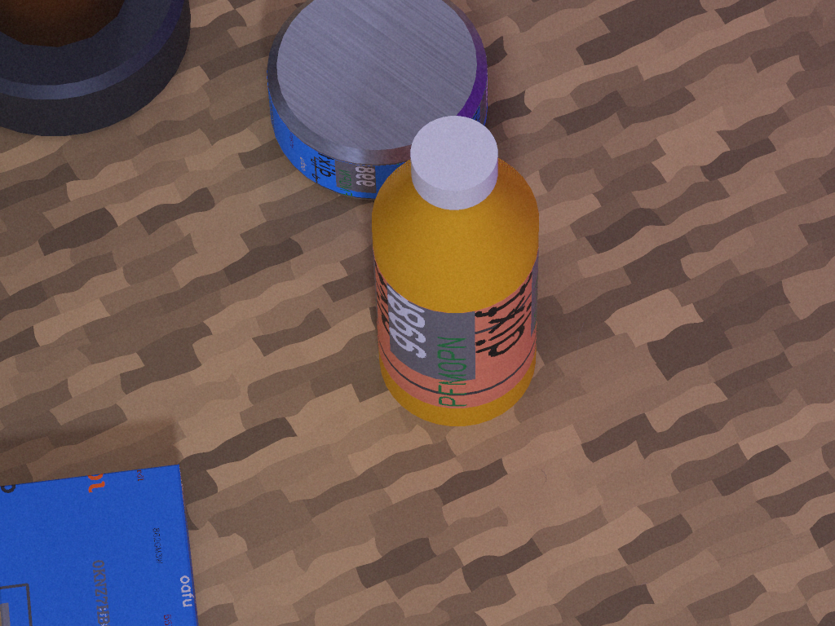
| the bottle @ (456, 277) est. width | 0.2 feet |
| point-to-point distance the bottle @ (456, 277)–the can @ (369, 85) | 0.5 feet |
